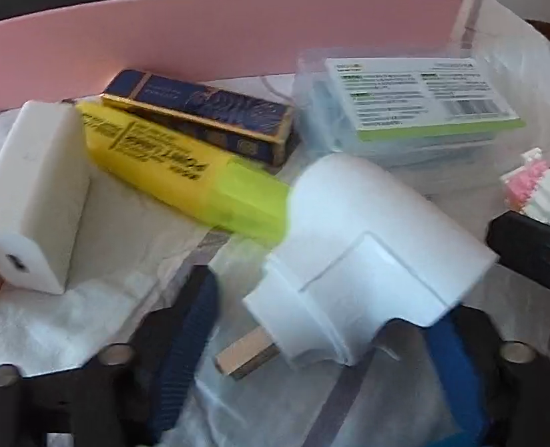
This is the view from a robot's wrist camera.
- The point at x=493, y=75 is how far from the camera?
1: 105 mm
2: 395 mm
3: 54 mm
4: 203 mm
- 4
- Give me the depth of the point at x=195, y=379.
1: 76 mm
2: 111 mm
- 2
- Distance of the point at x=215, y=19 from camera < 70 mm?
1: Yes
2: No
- 2
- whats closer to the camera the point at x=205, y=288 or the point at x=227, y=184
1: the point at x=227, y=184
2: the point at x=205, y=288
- 2
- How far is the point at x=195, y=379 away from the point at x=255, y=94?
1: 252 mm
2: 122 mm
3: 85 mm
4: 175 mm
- 2
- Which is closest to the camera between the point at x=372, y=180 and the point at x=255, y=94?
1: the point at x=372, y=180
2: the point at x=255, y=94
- 1
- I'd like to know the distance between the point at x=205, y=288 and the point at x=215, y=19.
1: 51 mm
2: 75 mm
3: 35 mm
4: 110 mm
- 4
